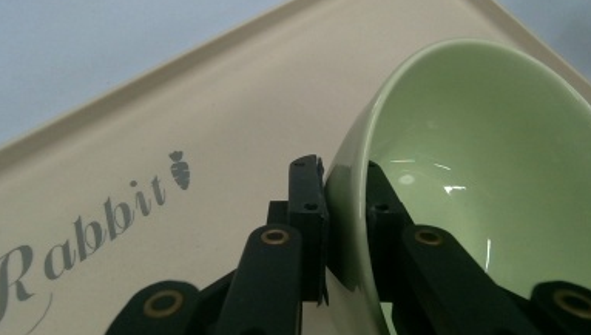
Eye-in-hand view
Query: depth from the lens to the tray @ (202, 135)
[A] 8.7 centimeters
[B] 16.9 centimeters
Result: B
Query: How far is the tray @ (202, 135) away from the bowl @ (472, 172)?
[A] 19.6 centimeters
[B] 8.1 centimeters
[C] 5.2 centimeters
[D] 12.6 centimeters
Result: D
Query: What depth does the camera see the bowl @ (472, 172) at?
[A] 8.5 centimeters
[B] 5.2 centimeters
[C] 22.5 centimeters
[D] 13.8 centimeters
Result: D
